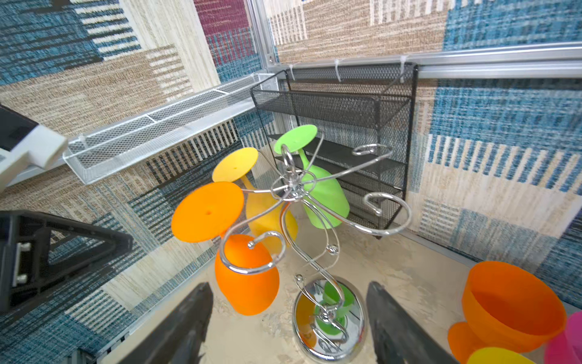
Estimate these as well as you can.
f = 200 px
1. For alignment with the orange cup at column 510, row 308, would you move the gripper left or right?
right
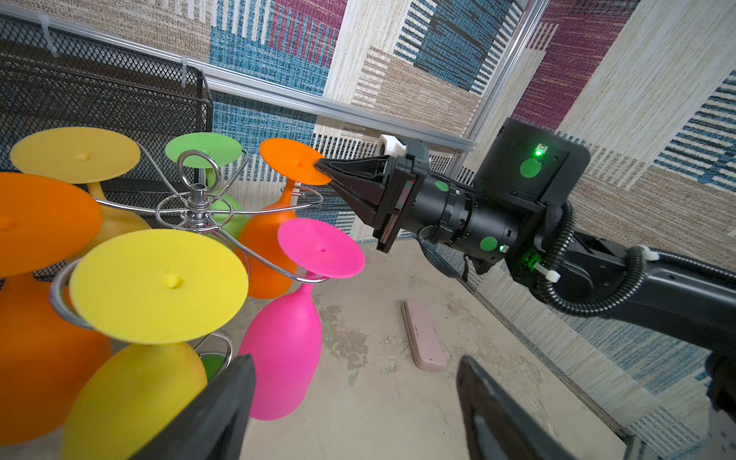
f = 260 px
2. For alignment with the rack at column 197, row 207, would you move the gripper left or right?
left
